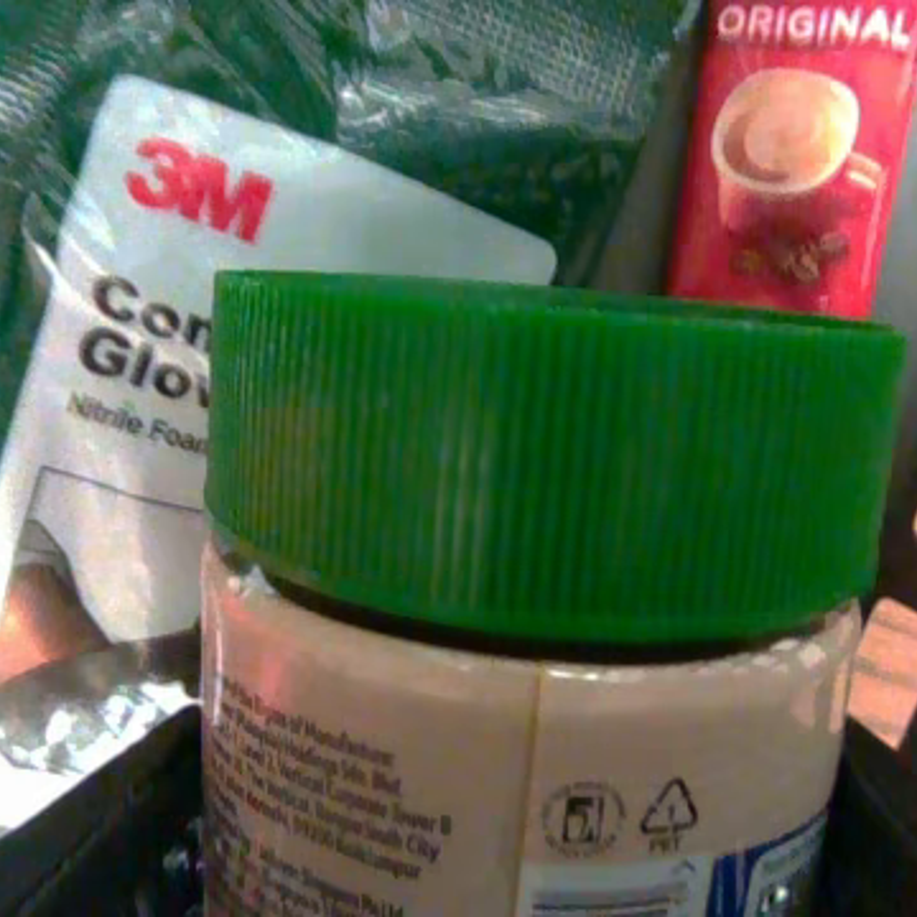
Prompt: With one ping from a sonar on the camera, would it pick up the echo off the dark green packet located at (334, 136) before the one off the seasoning jar located at (548, 480)?
[A] yes
[B] no
Response: [B]

Prompt: If detections are sorted by top-left-origin y in ascending order, which comes first, the seasoning jar located at (548, 480) or the dark green packet located at (334, 136)?
[A] the seasoning jar
[B] the dark green packet
Response: [B]

Prompt: A pointer held at the dark green packet located at (334, 136) should indicate the seasoning jar located at (548, 480). Which way in the image does it aim horizontally, left or right?
[A] right
[B] left
Response: [A]

Prompt: Is a rightward move in the image the correct choice for getting from the seasoning jar located at (548, 480) to the crinkled red snack packet located at (808, 75)?
[A] yes
[B] no
Response: [A]

Prompt: To get the crinkled red snack packet located at (808, 75) farther from the gripper, should someone slide it left or right in the camera image?
[A] left
[B] right
Response: [B]

